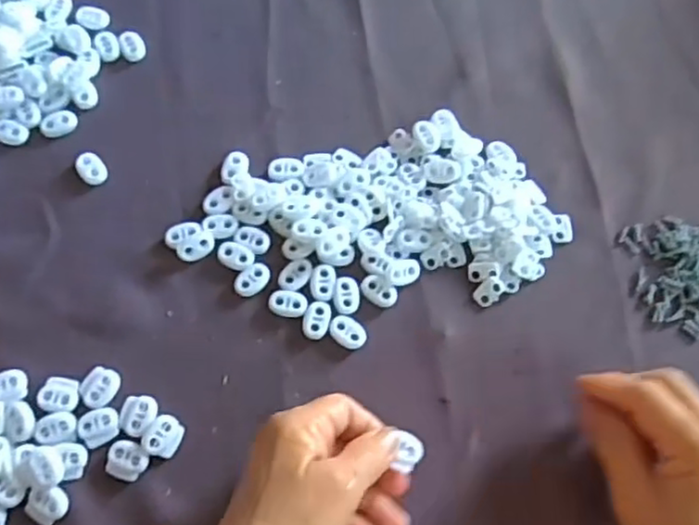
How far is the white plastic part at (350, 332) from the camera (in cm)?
39.3
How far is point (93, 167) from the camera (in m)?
0.42
